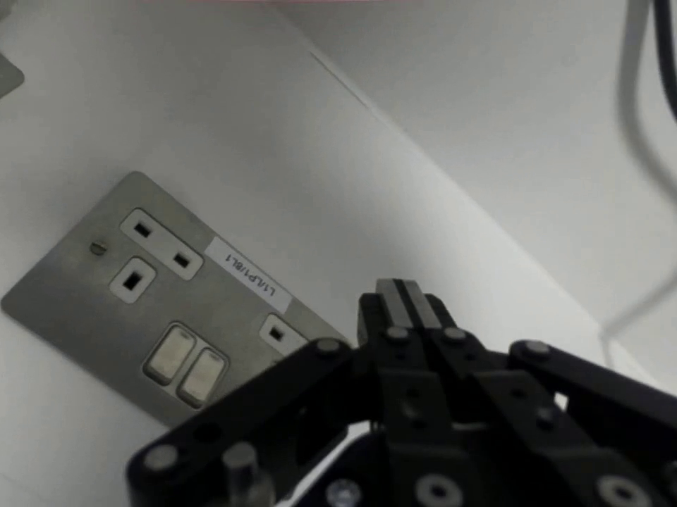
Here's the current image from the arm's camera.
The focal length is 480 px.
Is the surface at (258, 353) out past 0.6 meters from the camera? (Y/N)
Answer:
N.
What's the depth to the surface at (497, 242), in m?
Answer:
About 0.378 meters.
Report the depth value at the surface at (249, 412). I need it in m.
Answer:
About 0.095 meters.
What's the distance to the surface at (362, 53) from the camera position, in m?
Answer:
About 0.319 meters.
